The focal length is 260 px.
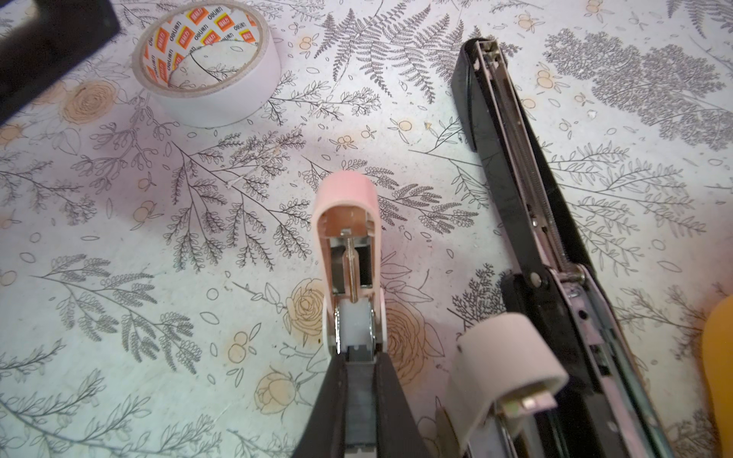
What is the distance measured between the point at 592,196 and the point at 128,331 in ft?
0.880

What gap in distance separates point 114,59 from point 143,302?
19.2 cm

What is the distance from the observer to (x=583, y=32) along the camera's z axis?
20.3 cm

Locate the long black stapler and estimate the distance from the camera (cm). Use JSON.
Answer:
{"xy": [512, 186], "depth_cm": 12.9}

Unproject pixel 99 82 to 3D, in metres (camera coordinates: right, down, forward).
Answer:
(-0.201, -0.100, 0.195)

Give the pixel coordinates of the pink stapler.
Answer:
(346, 190)

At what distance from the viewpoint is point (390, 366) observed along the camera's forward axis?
0.085 meters

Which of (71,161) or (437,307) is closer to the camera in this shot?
(437,307)

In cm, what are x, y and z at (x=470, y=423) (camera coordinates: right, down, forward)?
(3.2, 5.6, 7.7)

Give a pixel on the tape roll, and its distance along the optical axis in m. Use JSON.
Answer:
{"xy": [234, 94], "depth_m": 0.163}

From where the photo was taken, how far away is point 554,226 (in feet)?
0.395

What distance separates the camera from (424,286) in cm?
13.7

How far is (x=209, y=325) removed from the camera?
133 millimetres

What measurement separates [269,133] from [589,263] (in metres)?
0.189

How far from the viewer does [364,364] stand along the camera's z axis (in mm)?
87

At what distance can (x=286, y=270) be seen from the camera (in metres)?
0.142

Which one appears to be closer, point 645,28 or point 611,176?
point 611,176

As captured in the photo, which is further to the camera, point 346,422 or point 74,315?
point 74,315

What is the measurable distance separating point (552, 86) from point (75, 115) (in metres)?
0.344

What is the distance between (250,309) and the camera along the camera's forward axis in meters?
0.135
